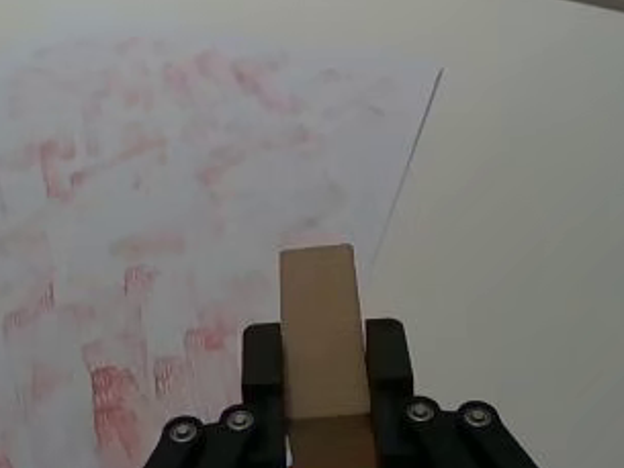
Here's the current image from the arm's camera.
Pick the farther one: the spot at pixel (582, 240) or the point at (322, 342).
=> the spot at pixel (582, 240)
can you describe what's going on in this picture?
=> a black gripper is holding a brown block over a pale surface. on the left there's a white sheet covered in faded red smudges, and the right side is mostly bare.
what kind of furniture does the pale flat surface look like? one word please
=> table
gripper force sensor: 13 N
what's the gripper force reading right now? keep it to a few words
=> 13 N
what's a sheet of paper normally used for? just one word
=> writing
